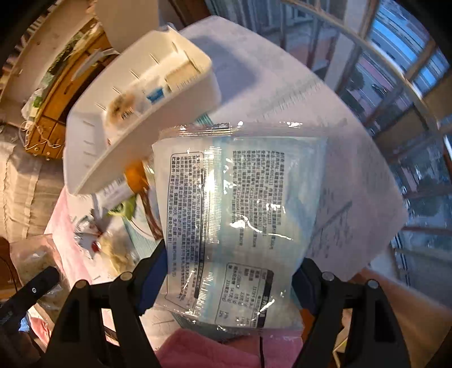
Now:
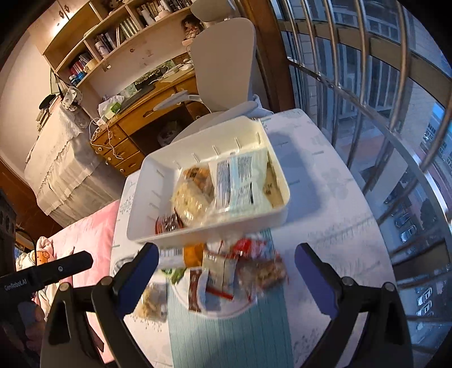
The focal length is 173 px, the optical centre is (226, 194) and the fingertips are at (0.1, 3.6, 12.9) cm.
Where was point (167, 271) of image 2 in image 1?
[119, 209]
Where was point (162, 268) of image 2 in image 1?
[112, 207]
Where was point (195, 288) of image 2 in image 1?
[149, 210]
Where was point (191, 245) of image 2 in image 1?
[130, 166]
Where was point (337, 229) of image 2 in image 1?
[282, 93]
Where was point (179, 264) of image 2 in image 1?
[126, 193]
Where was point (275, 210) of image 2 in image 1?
[197, 79]
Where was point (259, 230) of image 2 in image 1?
[195, 119]
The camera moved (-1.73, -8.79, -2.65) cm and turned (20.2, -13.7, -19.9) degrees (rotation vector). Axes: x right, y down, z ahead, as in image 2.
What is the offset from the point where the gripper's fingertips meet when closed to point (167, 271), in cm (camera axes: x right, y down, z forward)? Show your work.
In image 1: (119, 209)
Lens distortion: too large to triangulate
Depth by eye ≈ 30.6 cm
Right of the camera ≈ -11.8 cm
Down from the camera ≈ 15.2 cm
Offset = (right, down, depth) - fingertips = (-11.8, 15.2, 30.6) - (0.1, 3.6, 12.9) = (-11.9, 11.6, 17.7) cm
Between the fingers? no
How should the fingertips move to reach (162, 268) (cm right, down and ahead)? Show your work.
In image 1: (112, 207)
Lens distortion: too large to triangulate
Depth by eye ≈ 29.7 cm
Right of the camera ≈ -12.4 cm
Down from the camera ≈ 14.2 cm
Offset = (right, down, depth) - fingertips = (-12.4, 14.2, 29.7) - (0.1, 3.6, 12.9) = (-12.5, 10.6, 16.8) cm
Between the fingers? no
